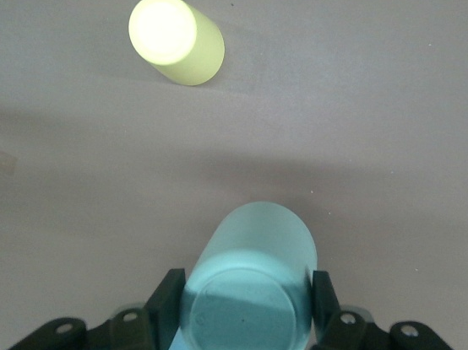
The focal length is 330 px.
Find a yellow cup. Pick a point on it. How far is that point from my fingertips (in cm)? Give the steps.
Where the fingertips would meet: pixel (251, 286), depth ≈ 16.4 cm
Yellow cup: pixel (171, 35), depth ≈ 26.2 cm
Ahead = object depth - fingertip depth = 26.2 - 16.4 = 9.8 cm
Right of the fingertips ≈ -7.0 cm
Down from the fingertips ≈ -16.7 cm
Total distance = √(ahead² + right² + down²) = √(9.8² + (-7.0)² + (-16.7)²) = 20.6 cm
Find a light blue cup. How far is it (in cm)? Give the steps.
Position in the image: (247, 309)
Edge pixels: (187, 280), (309, 292)
Span in pixels = √((309 - 187)² + (292 - 280)²) = 123 px
True span ≈ 5.1 cm
Depth = focal length · true span / span in pixels = 330 · 5.1 / 123 = 13.7 cm
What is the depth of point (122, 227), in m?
0.377
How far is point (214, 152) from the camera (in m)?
0.360
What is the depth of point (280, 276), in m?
0.131
